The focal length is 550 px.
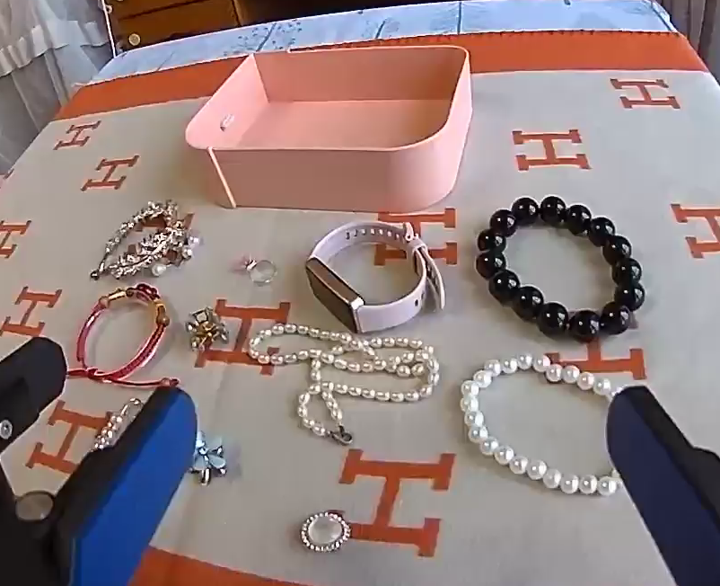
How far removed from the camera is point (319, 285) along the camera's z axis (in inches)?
10.68

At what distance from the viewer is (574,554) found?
0.180 meters

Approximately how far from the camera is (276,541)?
0.208 metres

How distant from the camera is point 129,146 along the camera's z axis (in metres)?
0.443

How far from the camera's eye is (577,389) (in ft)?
0.733

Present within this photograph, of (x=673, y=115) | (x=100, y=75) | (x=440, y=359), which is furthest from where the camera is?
(x=100, y=75)

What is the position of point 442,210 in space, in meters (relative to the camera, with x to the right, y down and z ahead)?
(0.047, -0.047, 0.313)

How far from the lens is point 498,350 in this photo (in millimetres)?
246

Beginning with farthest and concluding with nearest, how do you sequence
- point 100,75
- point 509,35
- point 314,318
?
1. point 100,75
2. point 509,35
3. point 314,318

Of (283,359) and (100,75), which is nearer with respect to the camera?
(283,359)

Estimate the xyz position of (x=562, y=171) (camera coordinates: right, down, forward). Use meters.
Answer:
(0.124, -0.074, 0.315)

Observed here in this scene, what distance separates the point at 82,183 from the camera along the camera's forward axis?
0.422 metres

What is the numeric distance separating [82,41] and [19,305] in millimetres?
1135

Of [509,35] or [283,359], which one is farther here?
[509,35]

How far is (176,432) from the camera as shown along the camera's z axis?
3.95 inches

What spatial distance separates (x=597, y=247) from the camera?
272 mm

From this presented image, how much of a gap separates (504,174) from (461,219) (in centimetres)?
4.8

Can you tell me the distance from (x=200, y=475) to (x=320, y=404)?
65mm

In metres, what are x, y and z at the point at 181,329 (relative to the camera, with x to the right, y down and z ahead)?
(-0.099, 0.021, 0.294)

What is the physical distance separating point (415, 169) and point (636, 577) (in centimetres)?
22.8

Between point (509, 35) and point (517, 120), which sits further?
point (509, 35)

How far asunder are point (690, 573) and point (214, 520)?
19.7 cm

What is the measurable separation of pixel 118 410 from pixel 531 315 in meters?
0.213
